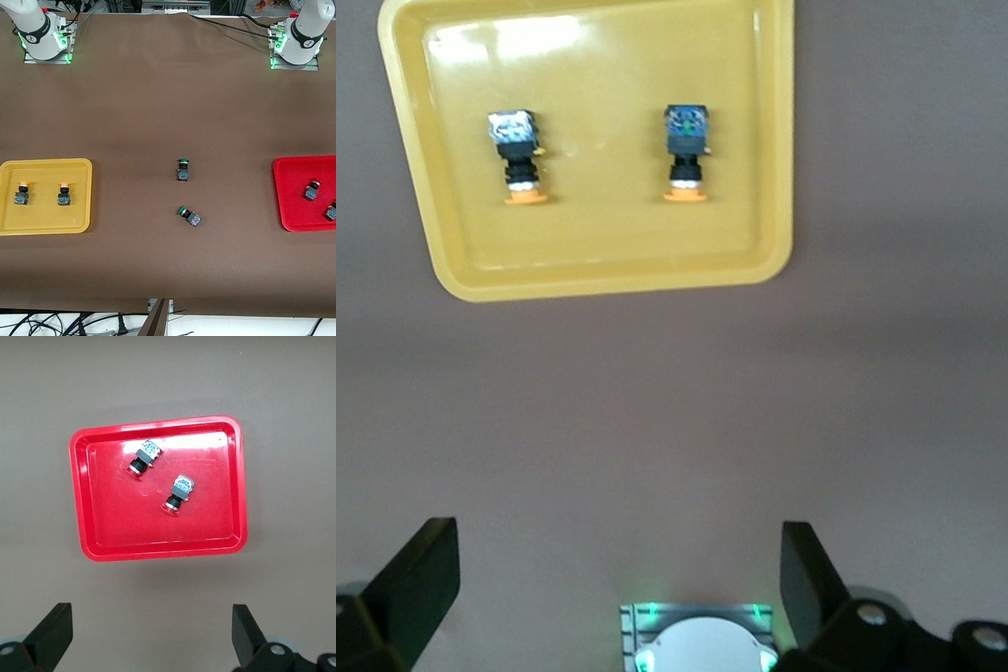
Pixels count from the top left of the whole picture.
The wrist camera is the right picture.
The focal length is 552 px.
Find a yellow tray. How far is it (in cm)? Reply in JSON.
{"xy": [417, 147], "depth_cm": 47.4}
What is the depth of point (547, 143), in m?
0.497
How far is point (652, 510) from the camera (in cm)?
64.6
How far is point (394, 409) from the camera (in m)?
0.605
